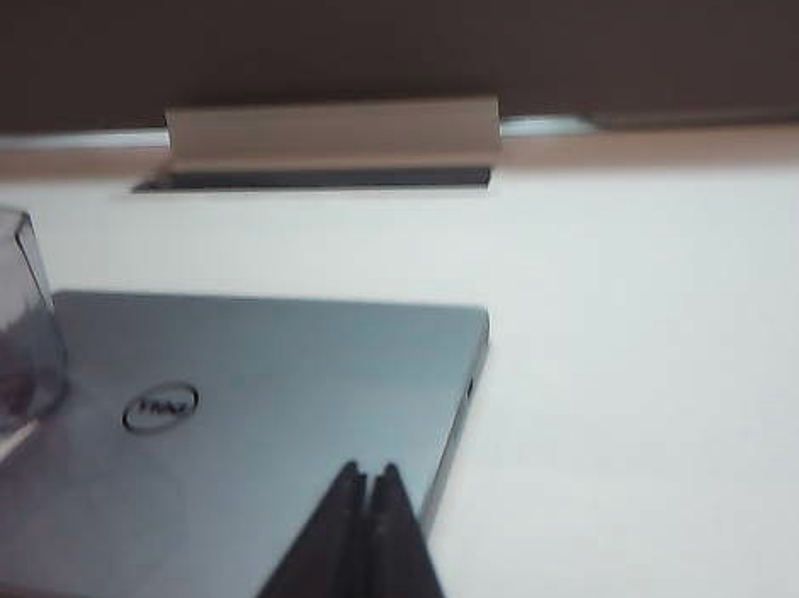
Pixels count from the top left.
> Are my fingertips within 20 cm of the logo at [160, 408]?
No.
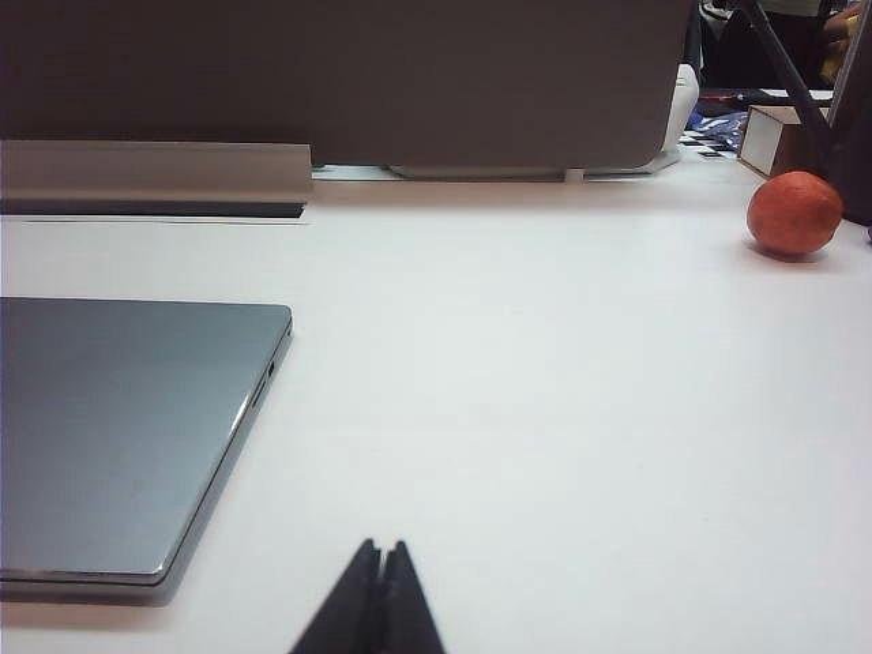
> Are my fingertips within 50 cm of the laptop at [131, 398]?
Yes.
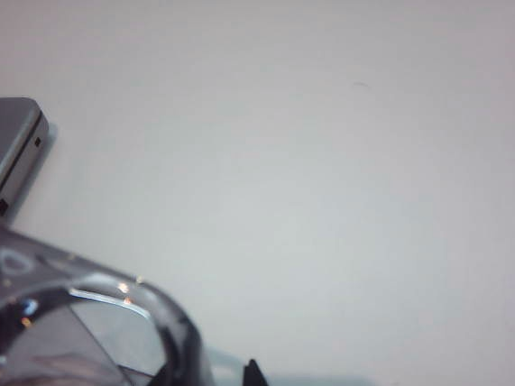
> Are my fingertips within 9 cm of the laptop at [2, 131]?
No.
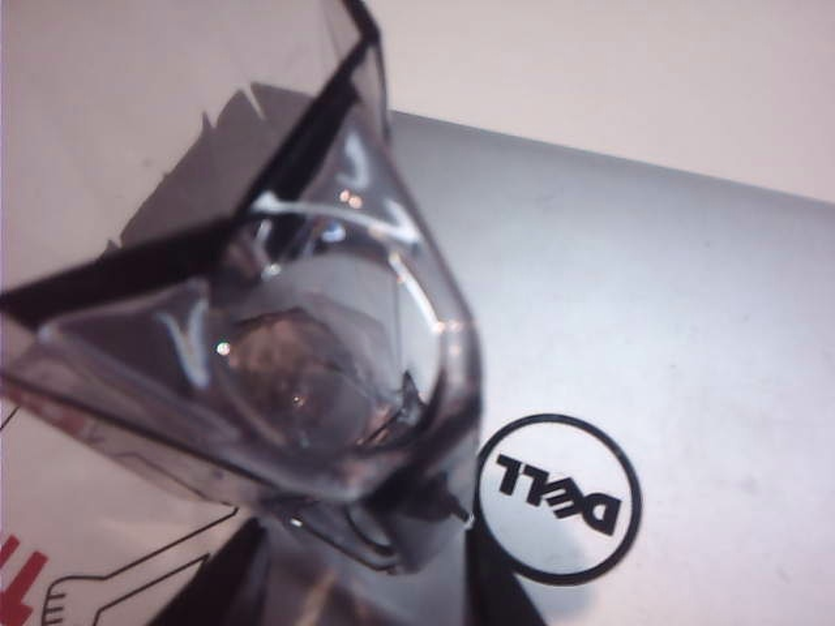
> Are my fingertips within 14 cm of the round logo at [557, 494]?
Yes.
